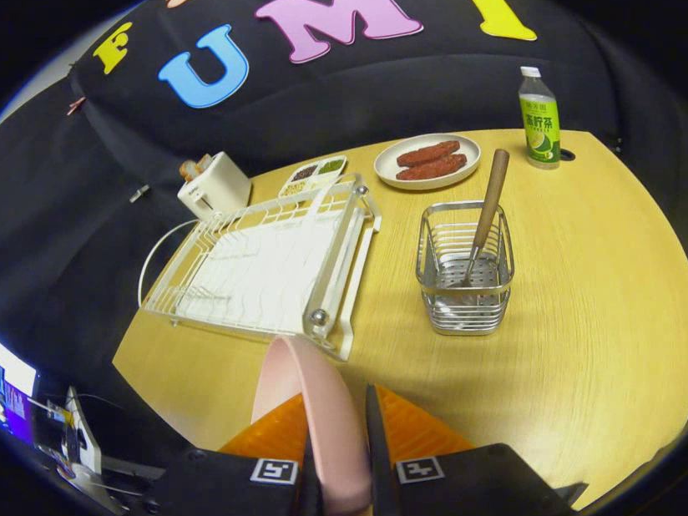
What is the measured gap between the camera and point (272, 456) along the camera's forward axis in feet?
0.223

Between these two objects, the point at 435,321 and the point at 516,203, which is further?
the point at 516,203

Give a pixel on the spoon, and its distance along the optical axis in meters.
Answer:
[486,209], 0.212 meters

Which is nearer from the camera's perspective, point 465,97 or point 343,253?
point 343,253

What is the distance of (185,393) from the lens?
1.150 feet

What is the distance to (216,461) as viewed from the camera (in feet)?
0.180

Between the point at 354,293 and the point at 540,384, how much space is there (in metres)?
0.238

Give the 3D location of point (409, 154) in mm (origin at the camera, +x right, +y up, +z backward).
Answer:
(127, 235, -493)

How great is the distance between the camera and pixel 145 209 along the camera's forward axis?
3.098ft

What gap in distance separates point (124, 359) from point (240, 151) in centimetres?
82.5

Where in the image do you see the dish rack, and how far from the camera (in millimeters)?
(264,268), 457 millimeters

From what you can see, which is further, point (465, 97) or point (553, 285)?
point (465, 97)

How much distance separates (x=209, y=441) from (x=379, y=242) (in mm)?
422

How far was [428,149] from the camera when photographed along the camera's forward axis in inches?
18.81

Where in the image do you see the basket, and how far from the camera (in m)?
(458, 266), 0.278 m

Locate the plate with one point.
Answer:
[321,410]

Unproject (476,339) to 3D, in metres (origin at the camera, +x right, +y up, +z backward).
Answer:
(0.131, -0.090, -0.236)

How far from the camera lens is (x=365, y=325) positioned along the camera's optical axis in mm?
308

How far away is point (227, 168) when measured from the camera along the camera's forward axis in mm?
639

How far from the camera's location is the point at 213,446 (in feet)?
0.853

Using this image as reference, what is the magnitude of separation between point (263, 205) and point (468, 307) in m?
0.379
